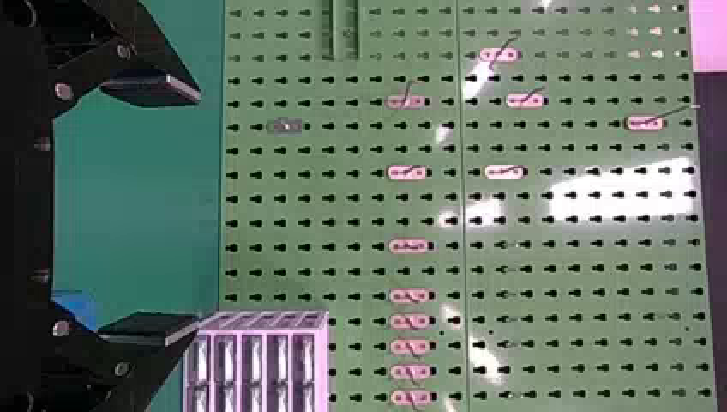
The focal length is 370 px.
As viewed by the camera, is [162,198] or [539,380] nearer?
[162,198]

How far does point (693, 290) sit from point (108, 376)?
3.329 feet

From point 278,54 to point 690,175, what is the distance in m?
0.89

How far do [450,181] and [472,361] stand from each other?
0.36 m

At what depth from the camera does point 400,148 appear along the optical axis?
0.79 metres

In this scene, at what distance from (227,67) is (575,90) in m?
0.73

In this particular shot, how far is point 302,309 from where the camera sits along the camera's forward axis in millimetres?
742

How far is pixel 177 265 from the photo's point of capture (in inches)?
22.35

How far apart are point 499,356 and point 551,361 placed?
0.341 ft

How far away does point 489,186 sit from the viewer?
75.9 cm

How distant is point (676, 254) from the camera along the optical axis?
74.9cm

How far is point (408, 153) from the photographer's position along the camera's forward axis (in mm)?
763

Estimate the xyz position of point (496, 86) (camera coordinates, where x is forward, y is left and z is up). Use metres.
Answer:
(0.773, -0.281, 0.255)

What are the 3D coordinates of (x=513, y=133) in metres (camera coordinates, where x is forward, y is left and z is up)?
(0.766, -0.314, 0.157)

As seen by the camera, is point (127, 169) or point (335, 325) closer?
point (127, 169)

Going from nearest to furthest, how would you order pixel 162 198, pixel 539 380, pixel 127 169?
pixel 127 169
pixel 162 198
pixel 539 380

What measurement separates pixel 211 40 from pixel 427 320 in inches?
27.35

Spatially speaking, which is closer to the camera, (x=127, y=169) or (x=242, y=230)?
(x=127, y=169)

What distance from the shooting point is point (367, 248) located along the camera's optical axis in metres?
0.75

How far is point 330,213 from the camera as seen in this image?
75.4 centimetres

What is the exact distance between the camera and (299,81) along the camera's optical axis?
30.51 inches

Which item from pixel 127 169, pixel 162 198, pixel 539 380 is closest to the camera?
pixel 127 169

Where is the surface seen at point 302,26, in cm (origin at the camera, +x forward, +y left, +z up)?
(78.2, 12.7, 38.6)
